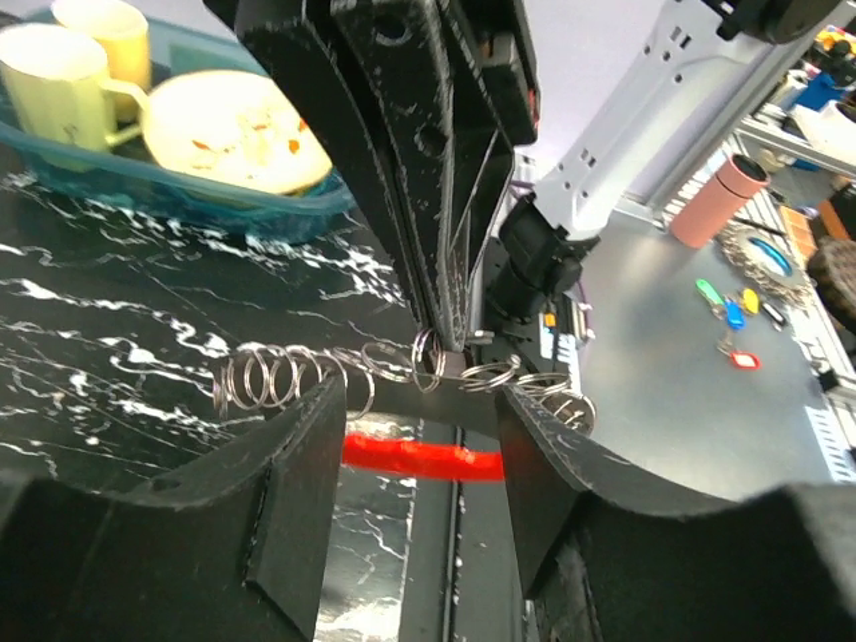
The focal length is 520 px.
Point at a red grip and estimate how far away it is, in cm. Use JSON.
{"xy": [391, 455], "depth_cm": 22.9}
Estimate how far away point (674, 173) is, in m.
0.790
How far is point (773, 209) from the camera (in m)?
0.975
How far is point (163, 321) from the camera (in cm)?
47.0
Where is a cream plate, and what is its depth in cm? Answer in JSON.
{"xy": [218, 126], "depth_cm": 58.0}
